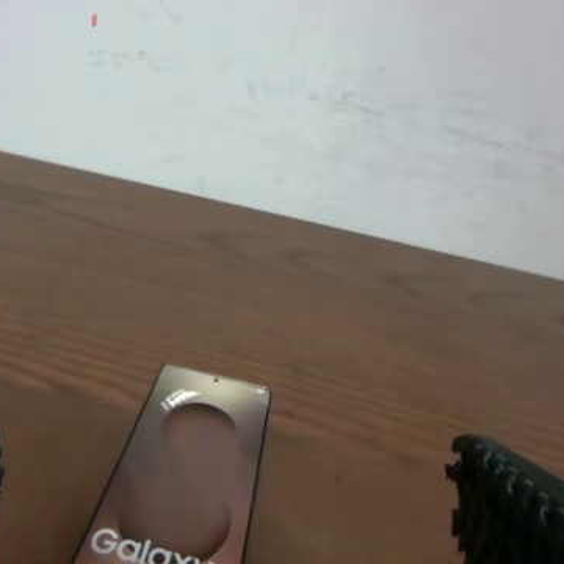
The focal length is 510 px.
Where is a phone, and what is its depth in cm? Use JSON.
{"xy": [174, 511], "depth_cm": 26.4}
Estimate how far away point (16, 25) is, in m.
0.54
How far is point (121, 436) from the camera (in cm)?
29.8
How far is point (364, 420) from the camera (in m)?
0.35
